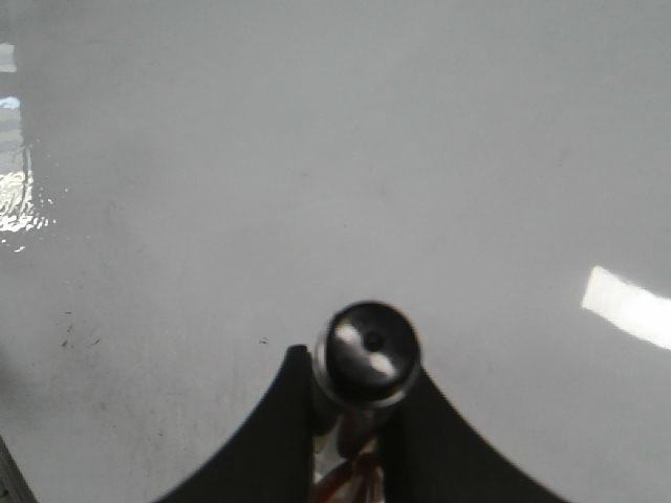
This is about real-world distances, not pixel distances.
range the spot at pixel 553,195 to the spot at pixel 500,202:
2.6 cm.
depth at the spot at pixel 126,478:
27.9 cm.
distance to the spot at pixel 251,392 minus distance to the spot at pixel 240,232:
-5.6 cm.
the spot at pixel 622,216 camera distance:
25.6 cm.
